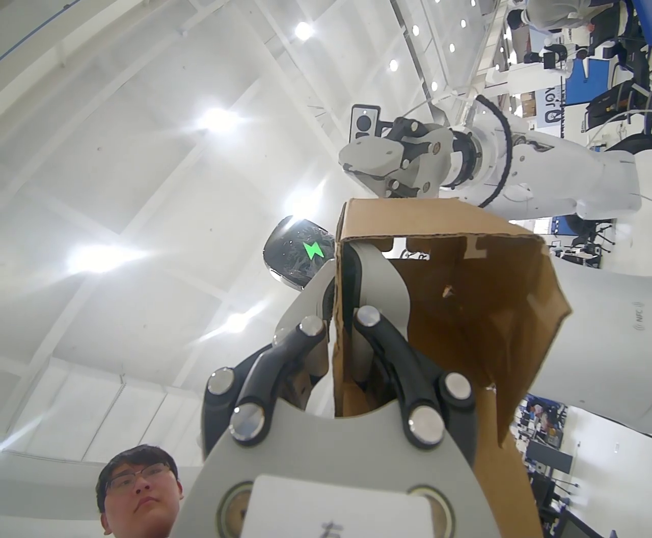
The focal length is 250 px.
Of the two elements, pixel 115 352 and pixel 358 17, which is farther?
pixel 358 17

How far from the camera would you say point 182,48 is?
2560 millimetres

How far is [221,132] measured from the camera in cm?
296.5

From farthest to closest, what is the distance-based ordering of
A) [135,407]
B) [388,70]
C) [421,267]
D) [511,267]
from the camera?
[388,70], [135,407], [421,267], [511,267]

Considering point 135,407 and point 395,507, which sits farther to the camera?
point 135,407

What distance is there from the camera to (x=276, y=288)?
3.731 meters

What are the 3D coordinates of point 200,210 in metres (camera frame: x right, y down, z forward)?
(-1.666, -0.545, 3.018)

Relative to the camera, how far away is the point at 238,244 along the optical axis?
332.9cm

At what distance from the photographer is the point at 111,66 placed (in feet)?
7.347

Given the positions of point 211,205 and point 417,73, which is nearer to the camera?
point 211,205

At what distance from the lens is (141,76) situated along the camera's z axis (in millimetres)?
2406

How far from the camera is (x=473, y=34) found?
5337 mm

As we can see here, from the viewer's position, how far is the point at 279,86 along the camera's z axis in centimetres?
323.3

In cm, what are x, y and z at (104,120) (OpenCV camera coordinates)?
(-241.0, -138.4, 231.5)

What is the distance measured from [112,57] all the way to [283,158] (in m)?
2.138

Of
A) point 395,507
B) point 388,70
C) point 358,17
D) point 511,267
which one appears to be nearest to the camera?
point 395,507

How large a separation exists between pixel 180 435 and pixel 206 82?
16.883 ft

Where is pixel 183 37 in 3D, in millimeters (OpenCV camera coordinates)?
(-1714, -2453, 2540)

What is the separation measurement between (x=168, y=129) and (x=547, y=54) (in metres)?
4.909

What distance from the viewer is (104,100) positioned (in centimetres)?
227.3

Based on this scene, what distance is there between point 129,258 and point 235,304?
1434mm

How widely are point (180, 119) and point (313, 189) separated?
192.9 centimetres

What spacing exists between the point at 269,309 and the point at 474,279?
3833mm
